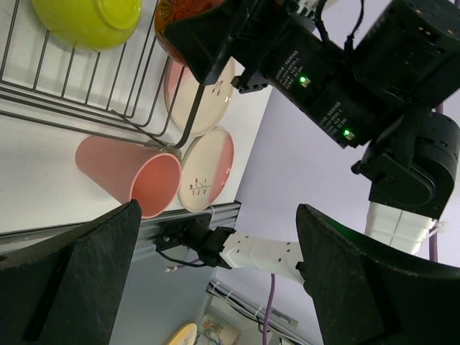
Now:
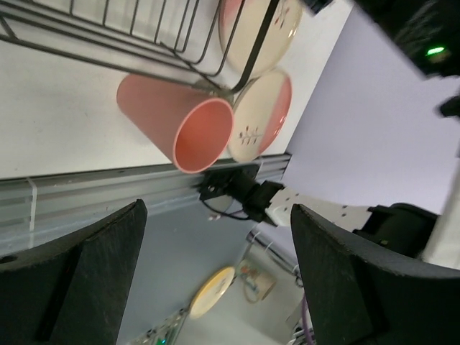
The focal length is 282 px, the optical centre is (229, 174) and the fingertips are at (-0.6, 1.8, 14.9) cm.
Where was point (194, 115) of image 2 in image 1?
[146, 168]
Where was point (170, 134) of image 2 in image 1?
[126, 185]
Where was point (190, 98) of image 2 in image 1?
[142, 154]
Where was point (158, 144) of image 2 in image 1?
[115, 196]
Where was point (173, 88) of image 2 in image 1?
[127, 146]
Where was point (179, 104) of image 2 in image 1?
[133, 159]
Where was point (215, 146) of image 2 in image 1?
[167, 195]
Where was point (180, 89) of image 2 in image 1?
[133, 147]
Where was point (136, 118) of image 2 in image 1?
[94, 174]
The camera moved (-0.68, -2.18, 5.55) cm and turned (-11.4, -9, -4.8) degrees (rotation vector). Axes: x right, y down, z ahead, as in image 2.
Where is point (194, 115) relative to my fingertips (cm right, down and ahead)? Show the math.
Same point in image 1: (146, 168)
Lens distortion: small
Without the rotation = (146, 168) rotated by (11.4, 9, 4.8) degrees = (194, 107)
Shift in y = 107 - 115 = -8 px, too small to triangulate
Depth ~ 33.9 cm
Right of the camera = (x - centre x) * depth / focal length = (194 - 229) * 33.9 / 282 = -4.2 cm
Down from the camera = (y - centre y) * depth / focal length = (115 - 174) * 33.9 / 282 = -7.1 cm
Offset = (right, down, depth) - fingertips = (-4.2, -7.1, 33.9) - (-0.6, 1.8, 14.9) = (-3.6, -8.9, 19.0) cm
Between the fingers? no
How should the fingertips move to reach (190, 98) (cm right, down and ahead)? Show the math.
Same point in image 1: (142, 154)
Lens distortion: small
Without the rotation = (142, 154) rotated by (11.4, 9, 4.8) degrees = (191, 92)
Shift in y = 92 - 98 = -6 px, too small to triangulate
Depth ~ 27.7 cm
Right of the camera = (x - centre x) * depth / focal length = (190 - 229) * 27.7 / 282 = -3.8 cm
Down from the camera = (y - centre y) * depth / focal length = (98 - 174) * 27.7 / 282 = -7.5 cm
Offset = (right, down, depth) - fingertips = (-3.8, -7.5, 27.7) - (-0.6, 1.8, 14.9) = (-3.2, -9.3, 12.8) cm
Between the fingers? no
